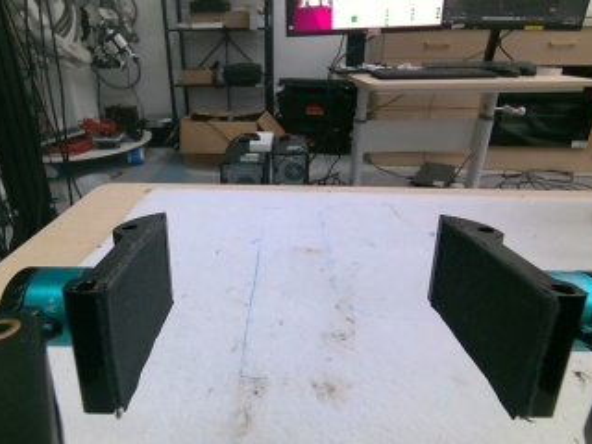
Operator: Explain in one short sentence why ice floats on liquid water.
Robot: Ice floats because it is less dense than liquid water.
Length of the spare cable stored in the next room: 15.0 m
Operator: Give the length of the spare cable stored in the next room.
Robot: 15.0 m
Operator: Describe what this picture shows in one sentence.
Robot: Two black gripper jaws are held open over a smudged white work surface, with a desk, monitors, shelves and equipment in the lab-like room behind.
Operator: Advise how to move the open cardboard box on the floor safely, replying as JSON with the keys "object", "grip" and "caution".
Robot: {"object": "cardboard box", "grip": "support it from underneath with both hands", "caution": "do not lift it by the open flaps, which may tear"}
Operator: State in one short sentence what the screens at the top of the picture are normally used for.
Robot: They are used to display images and information from a computer.
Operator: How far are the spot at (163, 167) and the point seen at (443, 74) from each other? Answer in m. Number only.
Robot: 1.74
